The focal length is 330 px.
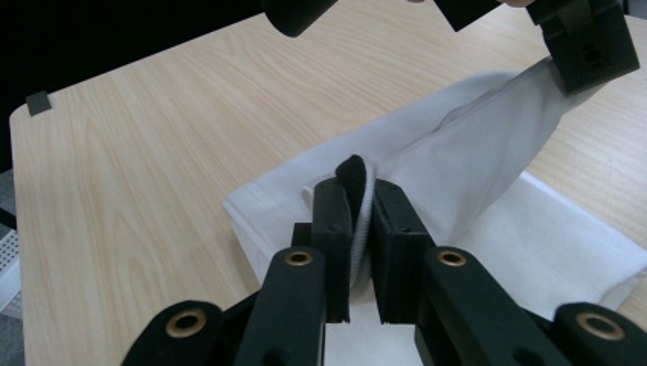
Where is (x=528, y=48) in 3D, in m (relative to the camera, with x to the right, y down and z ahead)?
(0.212, -0.139, 0.339)

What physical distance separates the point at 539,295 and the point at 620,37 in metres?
0.118

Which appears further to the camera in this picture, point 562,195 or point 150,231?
point 150,231

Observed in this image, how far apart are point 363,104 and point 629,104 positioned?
214 millimetres

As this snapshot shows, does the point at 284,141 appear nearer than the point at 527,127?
No

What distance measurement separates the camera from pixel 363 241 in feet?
0.295

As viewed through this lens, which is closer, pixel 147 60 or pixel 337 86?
pixel 337 86

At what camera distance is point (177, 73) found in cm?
37.6

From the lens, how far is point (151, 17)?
2.788 ft

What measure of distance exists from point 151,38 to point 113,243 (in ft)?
2.769

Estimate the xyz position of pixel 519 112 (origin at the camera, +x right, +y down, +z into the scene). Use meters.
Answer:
(0.079, -0.029, 0.133)

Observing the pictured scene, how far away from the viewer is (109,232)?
23.4 cm

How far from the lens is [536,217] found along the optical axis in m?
0.195

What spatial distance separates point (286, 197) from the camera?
22.7 centimetres

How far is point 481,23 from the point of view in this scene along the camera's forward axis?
0.385m

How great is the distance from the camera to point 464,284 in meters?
0.062

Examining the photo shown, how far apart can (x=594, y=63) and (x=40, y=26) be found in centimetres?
104.3

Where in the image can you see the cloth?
(444,176)

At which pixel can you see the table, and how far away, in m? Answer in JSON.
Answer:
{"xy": [153, 153], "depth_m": 0.288}
